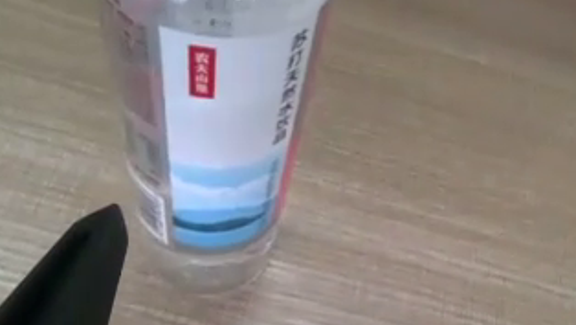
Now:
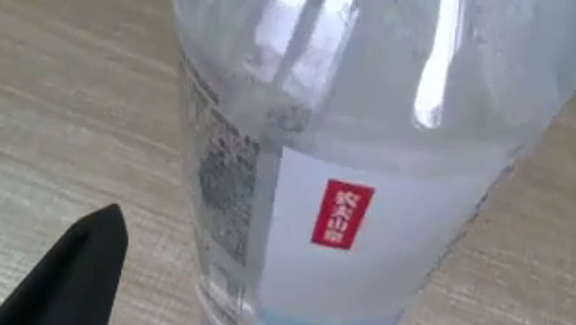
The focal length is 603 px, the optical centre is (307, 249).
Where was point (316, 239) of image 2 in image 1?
[192, 92]
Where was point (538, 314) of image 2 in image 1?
[417, 202]
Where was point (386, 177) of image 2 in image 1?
[221, 37]
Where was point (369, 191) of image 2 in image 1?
[213, 50]
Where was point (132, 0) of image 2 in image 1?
out of view
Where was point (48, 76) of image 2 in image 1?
out of view
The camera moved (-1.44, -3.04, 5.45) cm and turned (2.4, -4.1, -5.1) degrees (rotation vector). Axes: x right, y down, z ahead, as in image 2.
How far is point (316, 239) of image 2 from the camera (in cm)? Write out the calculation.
Match in image 1: (192, 92)
Lens distortion: small
Corrected for the turn = (192, 92) rotated by (-2.4, 4.1, 5.1) degrees = (250, 113)
Parallax in y = 113 − 239 = -126 px
Pixels from centre = 113 − 249 = -136 px
Depth = (focal length × move down − pixels from centre × move ahead) ÷ parallax = (603 × (-3.04) − (-136) × 5.45) ÷ (-126) = (-1833.12 − (-741.2)) ÷ (-126) = -1091.92 ÷ (-126) = 8.7 cm
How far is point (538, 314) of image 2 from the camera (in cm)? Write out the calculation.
Match in image 1: (417, 202)
Lens distortion: small
Corrected for the turn = (417, 202) rotated by (-2.4, 4.1, 5.1) degrees = (465, 239)
Parallax in y = 239 − 314 = -75 px
Pixels from centre = 239 − 249 = -10 px
Depth = (focal length × move down − pixels from centre × move ahead) ÷ parallax = (603 × (-3.04) − (-10) × 5.45) ÷ (-75) = (-1833.12 − (-54.5)) ÷ (-75) = -1778.62 ÷ (-75) = 23.7 cm
